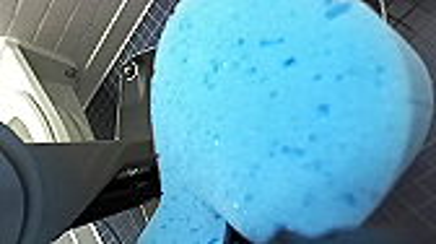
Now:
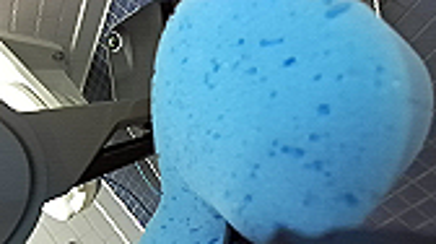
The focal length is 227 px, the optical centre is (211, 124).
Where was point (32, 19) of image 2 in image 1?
[56, 34]
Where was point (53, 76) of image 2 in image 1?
[60, 90]
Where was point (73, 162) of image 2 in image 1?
[69, 205]
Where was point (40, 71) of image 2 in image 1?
[49, 83]
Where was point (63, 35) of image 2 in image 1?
[81, 54]
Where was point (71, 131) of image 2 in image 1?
[75, 169]
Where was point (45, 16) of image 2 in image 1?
[69, 34]
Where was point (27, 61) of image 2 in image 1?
[39, 71]
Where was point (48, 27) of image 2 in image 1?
[68, 44]
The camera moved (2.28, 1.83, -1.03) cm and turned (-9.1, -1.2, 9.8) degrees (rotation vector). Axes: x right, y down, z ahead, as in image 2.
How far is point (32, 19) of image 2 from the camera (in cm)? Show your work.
Same point in image 1: (56, 34)
Lens distortion: small
With the camera's turn undone = (56, 34) rotated by (9.1, 1.2, -9.8) degrees = (36, 21)
Parallax in x = 36 − 32 = 4 px, too small to triangulate
Depth by eye ≈ 81.8 cm
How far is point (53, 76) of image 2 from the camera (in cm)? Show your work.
Same point in image 1: (60, 90)
Lens distortion: small
With the camera's turn undone = (60, 90) rotated by (9.1, 1.2, -9.8) degrees = (56, 80)
Parallax in y = 80 − 76 = 4 px, too small to triangulate
Depth by eye ≈ 92.0 cm
